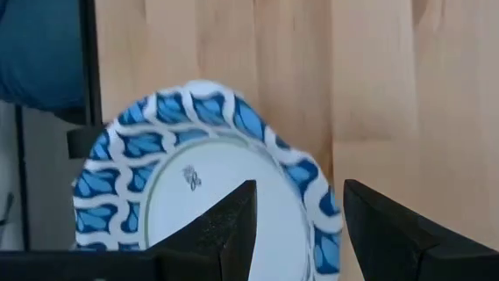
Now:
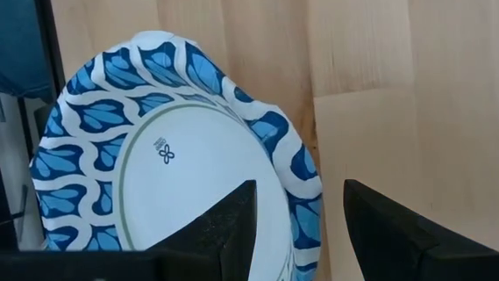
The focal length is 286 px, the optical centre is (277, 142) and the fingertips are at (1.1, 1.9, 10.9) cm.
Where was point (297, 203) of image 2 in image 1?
[322, 235]
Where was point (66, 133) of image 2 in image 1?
[110, 157]
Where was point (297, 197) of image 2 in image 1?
[322, 230]
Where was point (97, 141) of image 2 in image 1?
[134, 166]
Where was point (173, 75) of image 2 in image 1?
[217, 118]
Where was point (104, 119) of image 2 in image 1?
[144, 148]
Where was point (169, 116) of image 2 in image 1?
[201, 147]
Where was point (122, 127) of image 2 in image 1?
[157, 155]
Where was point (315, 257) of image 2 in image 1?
out of view
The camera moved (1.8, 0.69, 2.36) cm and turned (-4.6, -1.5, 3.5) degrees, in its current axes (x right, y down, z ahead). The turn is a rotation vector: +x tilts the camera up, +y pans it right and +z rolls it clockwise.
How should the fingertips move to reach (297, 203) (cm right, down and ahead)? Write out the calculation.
In image 1: (322, 235)
Lens distortion: small
Corrected for the turn = (322, 235) rotated by (4.6, 1.5, -3.5) degrees = (333, 208)
Disparity in x = 333 - 297 = 36 px
Pixels from centre = 333 - 277 = 56 px
Depth = (focal length × move right - pixels from centre × move ahead) / disparity = (286 × 1.8 - 56 × 2.36) / 36 = (514.8 - 132.16) / 36 = 382.64 / 36 = 10.6 cm
Right of the camera = (x - centre x) × depth / focal length = (297 - 277) × 10.6 / 286 = 0.7 cm
Down from the camera = (y - centre y) × depth / focal length = (203 - 142) × 10.6 / 286 = 2.3 cm
Offset = (right, down, depth) - fingertips = (0.7, 2.3, 10.6) - (1.1, 1.9, 10.9) = (-0.4, 0.4, -0.3) cm
Would the fingertips close on that exact spot? yes
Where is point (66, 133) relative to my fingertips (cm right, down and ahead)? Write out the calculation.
In image 1: (110, 157)
Lens distortion: small
Corrected for the turn = (110, 157) rotated by (4.6, 1.5, -3.5) degrees = (121, 144)
Disparity in x = 121 - 66 = 55 px
Pixels from centre = 121 - 277 = -156 px
Depth = (focal length × move right - pixels from centre × move ahead) / disparity = (286 × 1.8 - (-156) × 2.36) / 55 = (514.8 - (-368.16)) / 55 = 882.96 / 55 = 16.1 cm
Right of the camera = (x - centre x) × depth / focal length = (66 - 277) × 16.1 / 286 = -11.9 cm
Down from the camera = (y - centre y) × depth / focal length = (133 - 142) × 16.1 / 286 = -0.5 cm
Offset = (right, down, depth) - fingertips = (-11.9, -0.5, 16.1) - (1.1, 1.9, 10.9) = (-13.0, -2.4, 5.2) cm
Would the fingertips close on that exact spot? no
